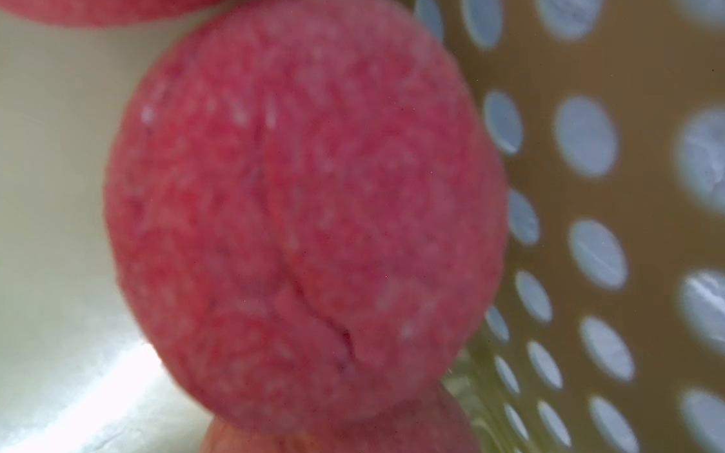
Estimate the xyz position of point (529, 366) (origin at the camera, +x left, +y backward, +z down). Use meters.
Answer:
(-0.033, -0.086, 0.026)

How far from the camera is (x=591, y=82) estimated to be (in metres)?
0.046

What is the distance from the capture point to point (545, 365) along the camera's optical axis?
0.080 m

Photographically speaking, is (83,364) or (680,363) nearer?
(680,363)

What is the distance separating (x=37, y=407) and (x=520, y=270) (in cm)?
10.8

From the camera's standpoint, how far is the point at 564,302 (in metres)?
0.066

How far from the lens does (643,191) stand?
4.5cm

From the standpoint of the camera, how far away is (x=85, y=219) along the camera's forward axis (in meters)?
0.085

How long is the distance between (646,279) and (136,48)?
0.086m

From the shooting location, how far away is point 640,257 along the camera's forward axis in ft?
0.161

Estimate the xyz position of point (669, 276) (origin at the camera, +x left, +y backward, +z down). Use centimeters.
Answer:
(-3.2, -4.7, 0.5)

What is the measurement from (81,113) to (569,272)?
87 mm

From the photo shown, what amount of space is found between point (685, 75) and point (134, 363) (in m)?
0.108

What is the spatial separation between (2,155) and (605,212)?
3.92 inches

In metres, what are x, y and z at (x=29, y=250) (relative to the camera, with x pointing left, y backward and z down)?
(0.068, -0.084, 0.005)

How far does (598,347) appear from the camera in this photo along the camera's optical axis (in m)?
0.063

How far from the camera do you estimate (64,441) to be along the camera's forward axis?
9.9cm

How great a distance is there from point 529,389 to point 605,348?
0.033 m

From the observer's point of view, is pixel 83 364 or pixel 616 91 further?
pixel 83 364

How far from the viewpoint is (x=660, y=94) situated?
1.57 inches

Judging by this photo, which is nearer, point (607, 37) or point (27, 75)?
point (607, 37)
